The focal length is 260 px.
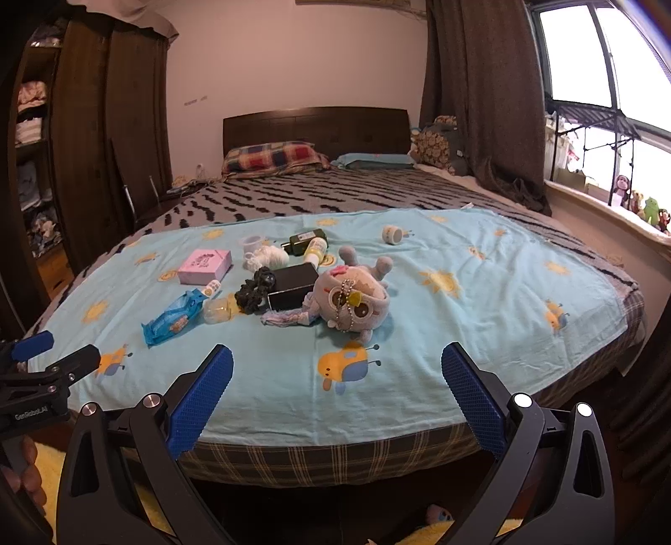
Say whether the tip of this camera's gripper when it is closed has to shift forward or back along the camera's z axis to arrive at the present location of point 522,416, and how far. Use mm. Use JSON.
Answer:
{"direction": "back", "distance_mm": 77}

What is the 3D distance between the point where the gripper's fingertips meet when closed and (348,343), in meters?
0.123

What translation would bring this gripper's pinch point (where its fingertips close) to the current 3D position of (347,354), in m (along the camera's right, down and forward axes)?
(0.011, 0.037, 0.108)

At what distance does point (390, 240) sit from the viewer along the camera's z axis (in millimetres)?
458

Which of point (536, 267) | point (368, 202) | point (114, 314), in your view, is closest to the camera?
point (114, 314)

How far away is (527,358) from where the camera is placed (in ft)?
0.730

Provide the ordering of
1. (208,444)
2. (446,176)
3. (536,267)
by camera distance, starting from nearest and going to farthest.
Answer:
(208,444)
(536,267)
(446,176)

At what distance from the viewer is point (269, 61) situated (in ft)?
4.842

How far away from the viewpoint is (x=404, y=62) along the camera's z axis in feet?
5.047

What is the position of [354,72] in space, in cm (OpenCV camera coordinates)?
(15.6, -162.4, 158.3)

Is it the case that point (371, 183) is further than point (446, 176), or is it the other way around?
point (446, 176)

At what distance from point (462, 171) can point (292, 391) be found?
1.671 meters

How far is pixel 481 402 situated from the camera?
69 millimetres

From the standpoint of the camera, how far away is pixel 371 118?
1.744 m

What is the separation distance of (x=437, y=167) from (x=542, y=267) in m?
1.511

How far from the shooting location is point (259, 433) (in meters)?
0.196

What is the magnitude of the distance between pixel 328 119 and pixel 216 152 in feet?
3.058

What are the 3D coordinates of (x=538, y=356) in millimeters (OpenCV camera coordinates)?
(239, 94, 223)

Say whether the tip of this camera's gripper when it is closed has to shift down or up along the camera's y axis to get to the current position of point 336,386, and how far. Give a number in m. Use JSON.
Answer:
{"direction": "down", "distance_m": 0.060}

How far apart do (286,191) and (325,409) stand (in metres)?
0.998

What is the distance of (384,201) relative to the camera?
0.791 metres

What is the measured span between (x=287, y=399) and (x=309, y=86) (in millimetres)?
2131

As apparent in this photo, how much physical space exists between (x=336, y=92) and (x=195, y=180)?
4.383 ft

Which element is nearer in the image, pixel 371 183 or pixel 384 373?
pixel 384 373

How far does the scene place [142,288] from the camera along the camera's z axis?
1.211 ft

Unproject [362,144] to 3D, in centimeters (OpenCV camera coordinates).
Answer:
(21.8, -102.8, 181.8)
